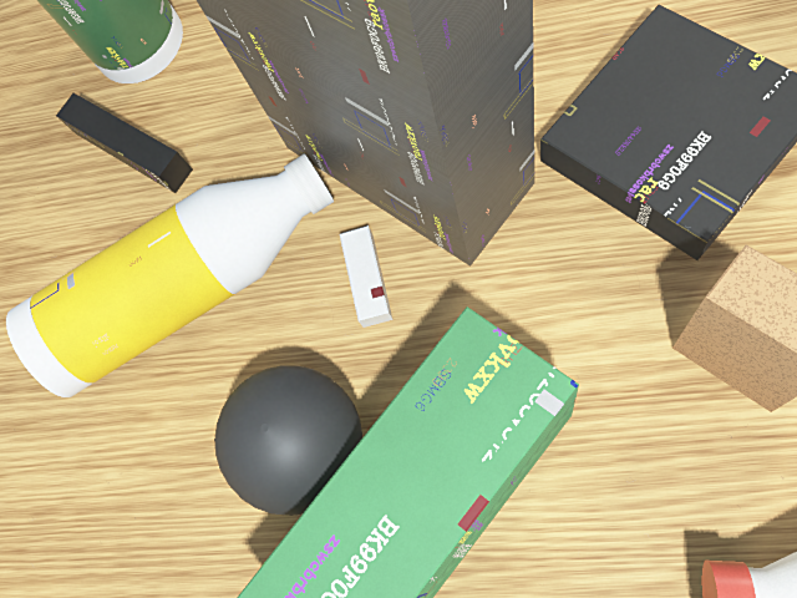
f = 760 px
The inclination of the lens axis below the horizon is 69 deg.
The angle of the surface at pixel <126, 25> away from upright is 0 deg.
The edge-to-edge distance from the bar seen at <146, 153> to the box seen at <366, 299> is 11.2 cm.
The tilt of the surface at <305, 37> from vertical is 0 deg.
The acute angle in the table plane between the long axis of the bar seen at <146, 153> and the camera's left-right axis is 33 deg.
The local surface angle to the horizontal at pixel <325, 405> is 50 deg.
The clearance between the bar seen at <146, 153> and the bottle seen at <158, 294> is 3.4 cm.
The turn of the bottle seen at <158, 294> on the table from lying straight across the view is 30 deg.
